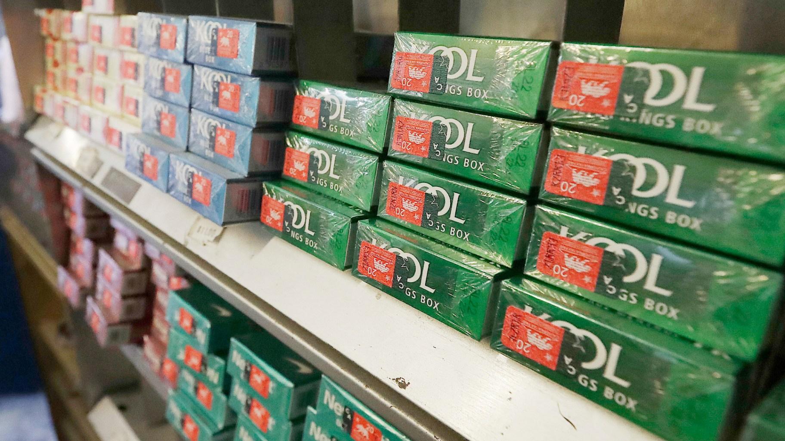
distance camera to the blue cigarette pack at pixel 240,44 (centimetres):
34.8
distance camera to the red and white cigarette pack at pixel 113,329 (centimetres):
53.8
